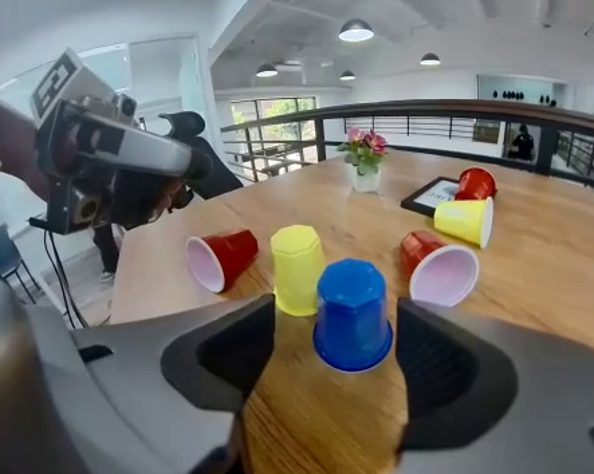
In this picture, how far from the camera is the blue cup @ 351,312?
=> approx. 12.7 cm
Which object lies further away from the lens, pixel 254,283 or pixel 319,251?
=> pixel 254,283
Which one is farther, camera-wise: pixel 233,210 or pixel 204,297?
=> pixel 233,210
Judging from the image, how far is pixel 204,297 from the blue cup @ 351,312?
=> approx. 20.2 cm
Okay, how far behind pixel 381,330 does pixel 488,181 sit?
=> approx. 11.3 cm
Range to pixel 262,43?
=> approx. 349.8 cm
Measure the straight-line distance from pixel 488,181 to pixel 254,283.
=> approx. 42.6 cm
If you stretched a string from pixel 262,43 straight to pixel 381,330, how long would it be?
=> approx. 572.7 cm
